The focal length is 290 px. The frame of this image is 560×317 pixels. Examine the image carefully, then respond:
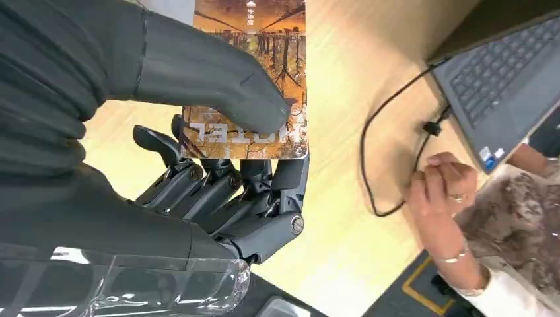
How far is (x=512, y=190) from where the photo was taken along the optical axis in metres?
0.723

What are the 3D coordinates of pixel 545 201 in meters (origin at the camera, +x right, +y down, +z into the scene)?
(0.616, 0.094, 0.657)

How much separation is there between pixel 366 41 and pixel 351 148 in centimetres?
13.3

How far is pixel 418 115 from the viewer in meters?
0.402

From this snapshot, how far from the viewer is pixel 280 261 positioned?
404 millimetres

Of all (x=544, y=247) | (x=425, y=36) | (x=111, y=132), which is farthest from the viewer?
(x=544, y=247)

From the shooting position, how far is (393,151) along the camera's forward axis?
40.9 centimetres

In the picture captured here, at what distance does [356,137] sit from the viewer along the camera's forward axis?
380mm

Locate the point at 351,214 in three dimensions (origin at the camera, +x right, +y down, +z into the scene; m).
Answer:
(0.105, 0.080, 0.422)

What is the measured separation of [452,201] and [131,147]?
37.2 cm

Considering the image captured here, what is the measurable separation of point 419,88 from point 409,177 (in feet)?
0.443

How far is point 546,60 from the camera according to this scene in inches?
17.25

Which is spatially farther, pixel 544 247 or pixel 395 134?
pixel 544 247

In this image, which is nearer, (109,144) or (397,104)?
(109,144)

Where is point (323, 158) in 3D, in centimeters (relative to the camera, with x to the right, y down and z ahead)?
(5.6, -0.2, 37.3)

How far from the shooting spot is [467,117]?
42.0 centimetres

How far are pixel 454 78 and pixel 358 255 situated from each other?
29.3 cm

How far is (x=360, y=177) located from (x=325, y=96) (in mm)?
132

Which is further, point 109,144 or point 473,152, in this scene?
point 473,152

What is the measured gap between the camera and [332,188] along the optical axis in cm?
39.4

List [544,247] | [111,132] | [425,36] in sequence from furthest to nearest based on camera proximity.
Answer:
[544,247] → [425,36] → [111,132]

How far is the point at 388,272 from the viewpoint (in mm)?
494

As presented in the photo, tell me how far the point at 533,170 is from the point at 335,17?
745mm
